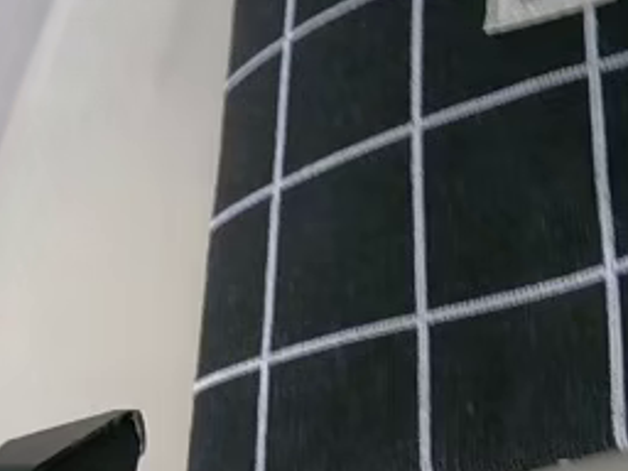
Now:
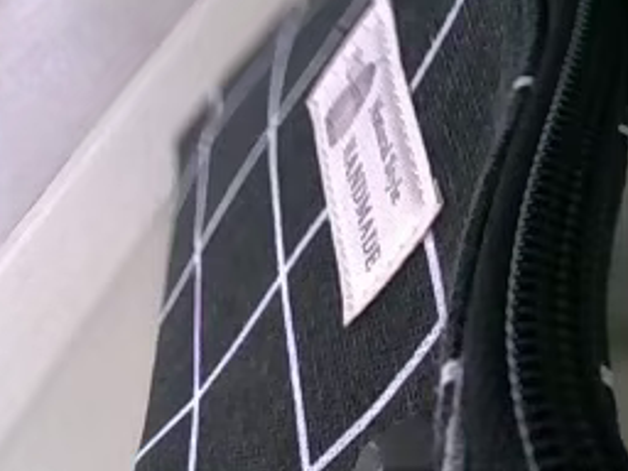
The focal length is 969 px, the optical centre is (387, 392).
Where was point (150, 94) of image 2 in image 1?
out of view
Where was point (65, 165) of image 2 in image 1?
out of view
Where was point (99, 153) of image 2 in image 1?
out of view
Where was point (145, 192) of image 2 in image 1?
out of view
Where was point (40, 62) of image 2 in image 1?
out of view
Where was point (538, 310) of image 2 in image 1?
on the gripper
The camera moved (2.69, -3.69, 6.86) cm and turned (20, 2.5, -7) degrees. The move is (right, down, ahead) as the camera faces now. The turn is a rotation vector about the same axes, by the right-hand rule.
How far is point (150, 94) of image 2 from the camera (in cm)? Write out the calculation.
In image 1: out of view, so can't triangulate
Depth ≈ 29.5 cm
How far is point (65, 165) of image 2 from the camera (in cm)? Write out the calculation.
In image 1: out of view, so can't triangulate
Depth ≈ 28.4 cm
